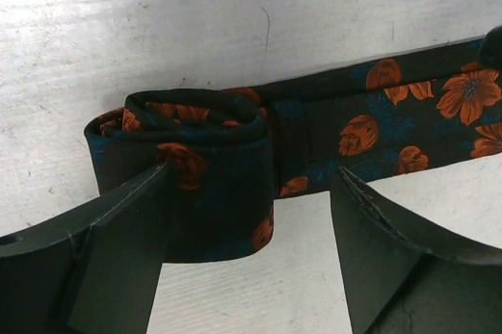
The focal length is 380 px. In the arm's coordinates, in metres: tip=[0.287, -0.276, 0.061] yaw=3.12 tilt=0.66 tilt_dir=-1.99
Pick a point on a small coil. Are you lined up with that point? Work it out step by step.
Small coil: pixel (184, 154)
Spot straight below the gripper: (252, 172)
Gap right in the picture ≈ -0.025 m
Gap up in the picture ≈ 0.010 m
Picture right, in the arm's axes = (cos(yaw), sin(yaw)) = (cos(3.12), sin(3.12)) = (-1.000, 0.022)
Picture up, in the arm's axes = (-sin(yaw), cos(yaw)) = (-0.022, -1.000)
Move = gap right * picture right + gap up * picture up = -0.025 * (-1.000, 0.022) + 0.010 * (-0.022, -1.000) = (0.025, -0.011) m
Target = tip + move = (0.287, -0.276) + (0.025, -0.011) = (0.312, -0.287) m
Distance to move = sqrt(0.025^2 + (-0.011)^2) = 0.027 m
Lined up (within 0.02 m)? 0.027 >= 0.02, so no
